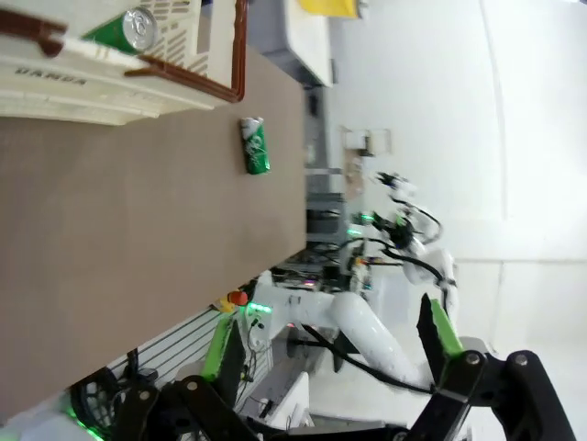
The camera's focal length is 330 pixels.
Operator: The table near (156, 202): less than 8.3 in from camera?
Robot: No
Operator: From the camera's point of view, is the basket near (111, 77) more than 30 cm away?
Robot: No
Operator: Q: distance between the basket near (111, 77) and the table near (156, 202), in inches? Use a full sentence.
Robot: The basket near (111, 77) and the table near (156, 202) sit about 12.2 in from each other.
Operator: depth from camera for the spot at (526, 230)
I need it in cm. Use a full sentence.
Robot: Relative to the camera, the spot at (526, 230) sits at a depth of 377.6 cm.
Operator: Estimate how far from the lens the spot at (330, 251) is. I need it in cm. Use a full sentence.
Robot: In camera coordinates, the spot at (330, 251) has a depth of 306.7 cm.
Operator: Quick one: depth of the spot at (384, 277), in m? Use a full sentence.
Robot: The spot at (384, 277) is at a depth of 3.079 m.
